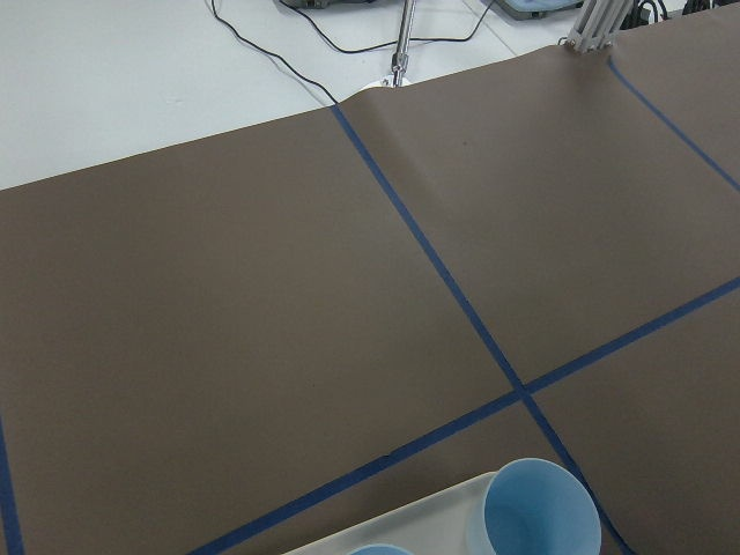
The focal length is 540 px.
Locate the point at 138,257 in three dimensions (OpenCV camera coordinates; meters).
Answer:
(-0.220, -0.022, 0.510)

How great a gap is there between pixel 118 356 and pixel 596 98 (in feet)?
2.12

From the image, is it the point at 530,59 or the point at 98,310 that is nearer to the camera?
the point at 98,310

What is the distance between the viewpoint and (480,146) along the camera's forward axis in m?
0.64

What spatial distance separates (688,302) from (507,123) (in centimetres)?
29.1

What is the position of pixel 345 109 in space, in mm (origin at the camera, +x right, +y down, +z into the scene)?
(-31, -206, 646)

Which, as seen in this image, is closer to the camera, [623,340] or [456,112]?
[623,340]

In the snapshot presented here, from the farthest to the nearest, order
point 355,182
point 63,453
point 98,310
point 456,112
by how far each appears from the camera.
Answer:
point 456,112 → point 355,182 → point 98,310 → point 63,453

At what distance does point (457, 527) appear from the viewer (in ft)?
1.34

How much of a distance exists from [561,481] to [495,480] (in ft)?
0.15

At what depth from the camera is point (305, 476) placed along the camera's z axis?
1.376ft

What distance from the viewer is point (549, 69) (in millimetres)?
731

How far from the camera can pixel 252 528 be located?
0.40 meters

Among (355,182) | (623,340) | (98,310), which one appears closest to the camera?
(98,310)

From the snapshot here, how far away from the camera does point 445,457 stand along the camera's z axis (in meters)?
0.44

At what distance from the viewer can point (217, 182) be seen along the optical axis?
0.57 m

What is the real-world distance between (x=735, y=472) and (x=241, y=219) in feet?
1.66

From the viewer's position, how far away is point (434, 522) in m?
0.41

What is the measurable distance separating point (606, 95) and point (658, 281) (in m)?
0.29

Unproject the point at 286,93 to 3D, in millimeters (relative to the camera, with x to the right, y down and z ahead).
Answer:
(-128, -284, 813)

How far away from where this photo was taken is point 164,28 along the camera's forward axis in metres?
0.86

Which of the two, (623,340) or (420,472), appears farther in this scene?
(623,340)

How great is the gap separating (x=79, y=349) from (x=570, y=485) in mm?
401
